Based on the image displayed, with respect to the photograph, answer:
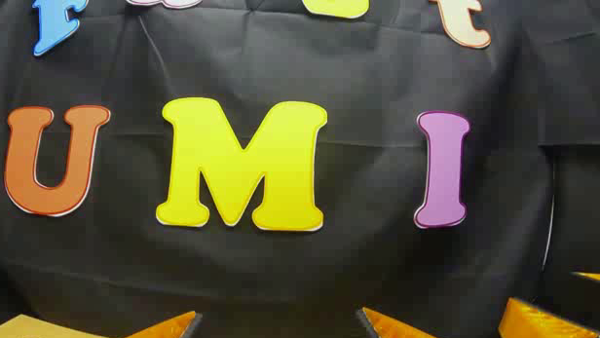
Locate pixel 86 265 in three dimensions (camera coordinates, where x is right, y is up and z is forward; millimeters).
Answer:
(-463, -233, 524)

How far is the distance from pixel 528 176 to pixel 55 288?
1.244m

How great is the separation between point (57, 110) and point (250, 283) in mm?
637

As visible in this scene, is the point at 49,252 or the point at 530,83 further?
the point at 530,83

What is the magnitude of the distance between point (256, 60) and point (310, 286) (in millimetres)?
552

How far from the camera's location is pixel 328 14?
0.671m

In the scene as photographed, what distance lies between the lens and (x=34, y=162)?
0.530 meters

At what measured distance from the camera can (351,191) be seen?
0.624 metres

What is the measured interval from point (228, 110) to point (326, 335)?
589 millimetres

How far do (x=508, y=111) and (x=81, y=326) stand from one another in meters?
1.255

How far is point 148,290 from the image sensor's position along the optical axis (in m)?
0.540

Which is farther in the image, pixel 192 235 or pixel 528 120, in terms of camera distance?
pixel 528 120

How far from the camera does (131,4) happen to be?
1.934ft

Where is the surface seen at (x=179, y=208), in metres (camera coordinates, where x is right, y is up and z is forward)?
(-0.235, -0.088, 0.568)

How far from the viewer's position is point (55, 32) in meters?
0.532

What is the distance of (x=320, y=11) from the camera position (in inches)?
26.36

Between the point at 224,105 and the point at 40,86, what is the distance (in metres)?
0.513

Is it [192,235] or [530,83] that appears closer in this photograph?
[192,235]

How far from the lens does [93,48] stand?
1.889ft

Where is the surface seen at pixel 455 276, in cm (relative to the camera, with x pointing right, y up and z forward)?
(38.1, -28.9, 64.3)

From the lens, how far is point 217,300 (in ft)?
1.837
